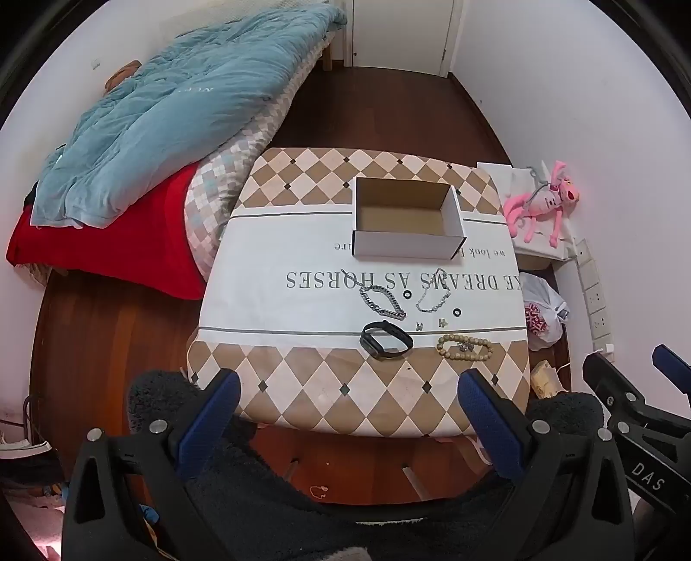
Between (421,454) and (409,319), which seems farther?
(421,454)

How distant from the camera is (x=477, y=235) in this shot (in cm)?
46.5

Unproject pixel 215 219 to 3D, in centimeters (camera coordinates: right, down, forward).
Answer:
(-27.1, -15.3, 48.7)

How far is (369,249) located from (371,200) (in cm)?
11.3

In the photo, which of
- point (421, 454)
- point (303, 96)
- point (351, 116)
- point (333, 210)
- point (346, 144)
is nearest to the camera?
point (333, 210)

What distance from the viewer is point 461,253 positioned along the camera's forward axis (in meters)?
0.45

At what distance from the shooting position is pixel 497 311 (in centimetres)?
40.6

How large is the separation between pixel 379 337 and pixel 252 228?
0.30 m

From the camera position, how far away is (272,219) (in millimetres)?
473

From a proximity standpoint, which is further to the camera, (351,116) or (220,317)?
(351,116)

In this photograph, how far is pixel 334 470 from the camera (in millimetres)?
667

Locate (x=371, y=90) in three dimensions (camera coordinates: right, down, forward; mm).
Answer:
(178, -1446, 1485)

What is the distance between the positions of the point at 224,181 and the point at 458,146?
130.5cm

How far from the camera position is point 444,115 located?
1.38 meters

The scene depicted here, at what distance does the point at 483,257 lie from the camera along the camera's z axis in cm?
44.7

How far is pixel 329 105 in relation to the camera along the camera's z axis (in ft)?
4.52

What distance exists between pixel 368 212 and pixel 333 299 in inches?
7.16

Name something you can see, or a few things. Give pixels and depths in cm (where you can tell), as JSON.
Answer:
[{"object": "finer chain", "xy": [433, 294]}, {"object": "black wristband", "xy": [386, 339], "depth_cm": 39.0}, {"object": "heavy silver chain", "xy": [382, 299]}, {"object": "open cardboard box", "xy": [406, 220], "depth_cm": 47.1}, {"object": "wooden bead bracelet", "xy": [464, 347]}]
